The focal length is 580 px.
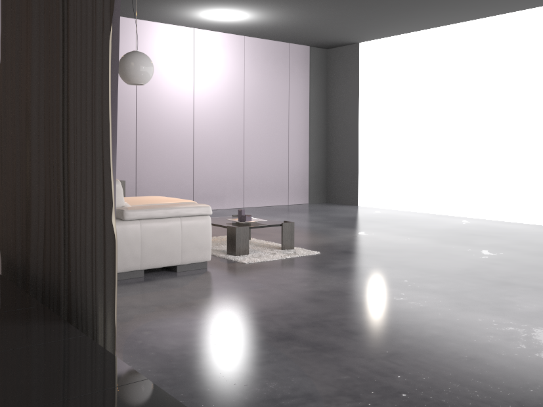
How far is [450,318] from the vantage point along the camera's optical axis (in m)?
3.47

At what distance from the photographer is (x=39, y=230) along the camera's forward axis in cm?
314

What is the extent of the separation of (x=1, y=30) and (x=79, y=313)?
6.74ft

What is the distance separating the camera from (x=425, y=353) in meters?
2.87

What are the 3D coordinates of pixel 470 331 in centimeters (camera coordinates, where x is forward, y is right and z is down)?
(323, 109, 70)

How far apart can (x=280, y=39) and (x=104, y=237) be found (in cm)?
843

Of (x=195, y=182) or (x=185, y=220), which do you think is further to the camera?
(x=195, y=182)

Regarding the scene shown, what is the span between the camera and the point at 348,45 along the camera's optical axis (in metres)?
10.7

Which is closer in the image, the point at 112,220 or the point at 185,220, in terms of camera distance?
the point at 112,220

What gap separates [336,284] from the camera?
4347mm

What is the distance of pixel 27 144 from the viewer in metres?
3.33

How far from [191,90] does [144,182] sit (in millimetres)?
1691

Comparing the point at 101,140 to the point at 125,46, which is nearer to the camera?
the point at 101,140

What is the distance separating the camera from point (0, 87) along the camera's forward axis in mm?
3742

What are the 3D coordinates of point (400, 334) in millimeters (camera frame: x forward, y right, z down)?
(3168, 692, 701)

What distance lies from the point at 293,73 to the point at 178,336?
323 inches

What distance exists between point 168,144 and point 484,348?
7.05 m

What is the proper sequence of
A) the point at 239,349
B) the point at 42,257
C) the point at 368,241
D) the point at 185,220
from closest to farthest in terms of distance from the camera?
the point at 239,349 → the point at 42,257 → the point at 185,220 → the point at 368,241

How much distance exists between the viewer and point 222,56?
972cm

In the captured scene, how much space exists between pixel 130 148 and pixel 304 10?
3330 millimetres

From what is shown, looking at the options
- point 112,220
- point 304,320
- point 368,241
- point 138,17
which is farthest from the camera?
point 138,17

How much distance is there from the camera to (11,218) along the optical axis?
3.66 meters

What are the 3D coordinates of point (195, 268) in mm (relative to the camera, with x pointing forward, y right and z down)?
(4869, -628, 536)
